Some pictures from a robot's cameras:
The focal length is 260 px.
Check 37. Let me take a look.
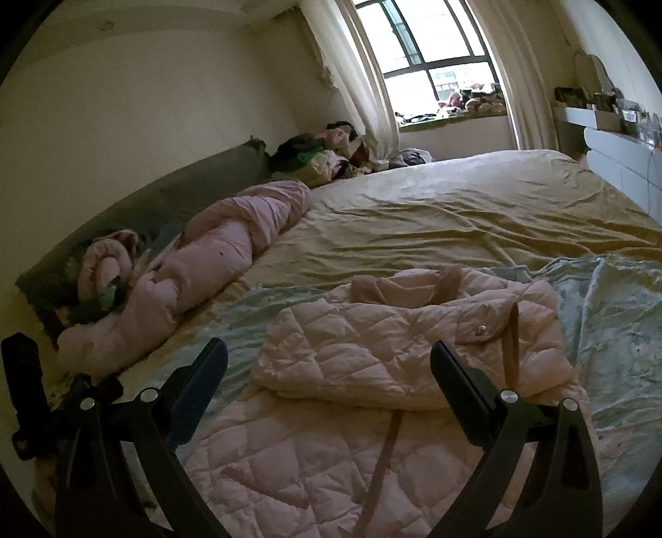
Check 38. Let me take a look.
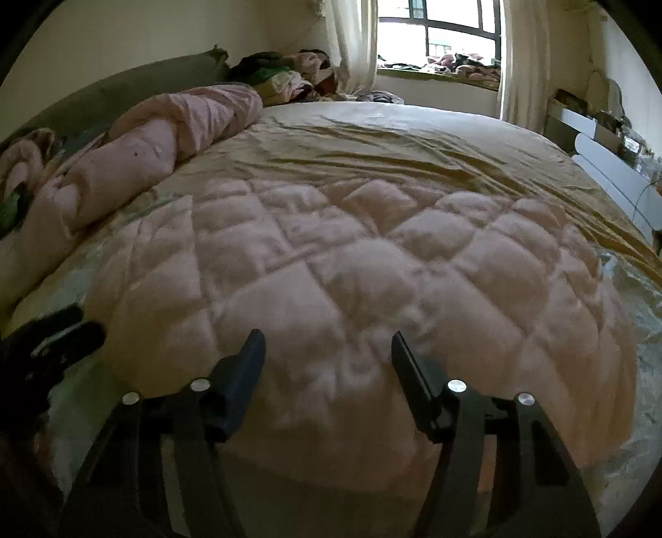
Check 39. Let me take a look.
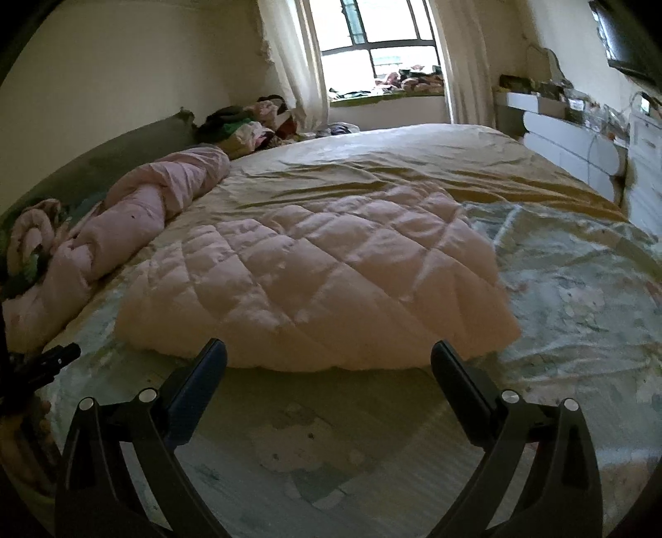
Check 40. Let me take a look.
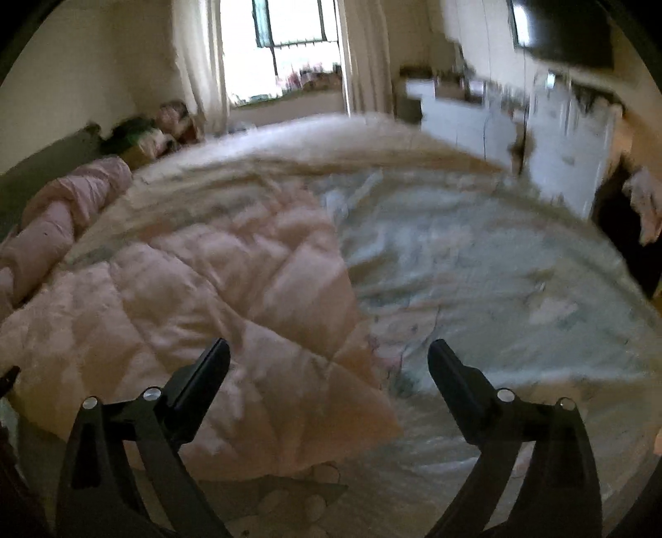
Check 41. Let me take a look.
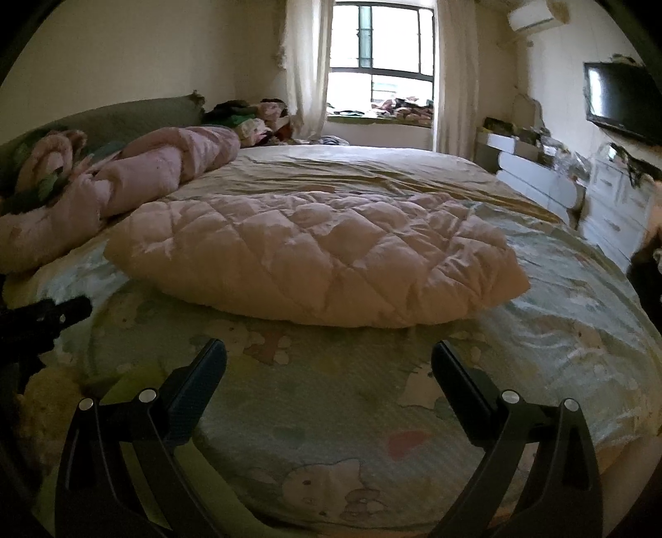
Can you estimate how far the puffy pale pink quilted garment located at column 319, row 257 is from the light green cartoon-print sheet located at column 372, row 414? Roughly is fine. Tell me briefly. It comes to 16 centimetres.
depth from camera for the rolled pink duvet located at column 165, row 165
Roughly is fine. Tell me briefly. It's 79 centimetres away.
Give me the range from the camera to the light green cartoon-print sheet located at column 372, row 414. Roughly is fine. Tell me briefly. I'd estimate 19 centimetres.
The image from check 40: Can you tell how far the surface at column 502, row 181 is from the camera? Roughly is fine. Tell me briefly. I'd say 42 centimetres.
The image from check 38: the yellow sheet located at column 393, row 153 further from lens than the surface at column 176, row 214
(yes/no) Yes.
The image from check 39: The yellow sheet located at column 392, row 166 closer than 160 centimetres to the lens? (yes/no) Yes.
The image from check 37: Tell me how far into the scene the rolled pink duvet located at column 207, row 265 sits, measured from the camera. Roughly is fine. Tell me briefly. Its depth is about 83 centimetres.
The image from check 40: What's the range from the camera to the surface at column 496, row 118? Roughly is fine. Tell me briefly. 102 centimetres from the camera.
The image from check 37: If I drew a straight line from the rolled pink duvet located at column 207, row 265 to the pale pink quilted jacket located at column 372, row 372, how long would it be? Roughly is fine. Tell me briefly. Close to 73 centimetres.
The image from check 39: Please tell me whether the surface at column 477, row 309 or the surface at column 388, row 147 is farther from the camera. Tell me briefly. I think the surface at column 388, row 147.
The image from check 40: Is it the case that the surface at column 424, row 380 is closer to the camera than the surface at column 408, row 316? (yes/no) Yes.
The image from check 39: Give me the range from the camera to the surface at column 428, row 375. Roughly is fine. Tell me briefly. Its depth is about 22 centimetres.
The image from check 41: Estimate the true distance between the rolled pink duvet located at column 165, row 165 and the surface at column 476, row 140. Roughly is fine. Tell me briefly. Around 297 centimetres.
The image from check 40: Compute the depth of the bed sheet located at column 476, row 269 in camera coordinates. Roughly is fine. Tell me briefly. It's 27 centimetres away.
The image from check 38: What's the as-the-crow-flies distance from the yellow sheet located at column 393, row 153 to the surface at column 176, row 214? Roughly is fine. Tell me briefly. Around 47 centimetres, point to point.
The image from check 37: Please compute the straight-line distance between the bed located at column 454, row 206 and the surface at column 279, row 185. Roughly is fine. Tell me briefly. They're about 82 centimetres apart.
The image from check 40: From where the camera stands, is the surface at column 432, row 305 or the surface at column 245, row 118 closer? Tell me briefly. Should be the surface at column 432, row 305.
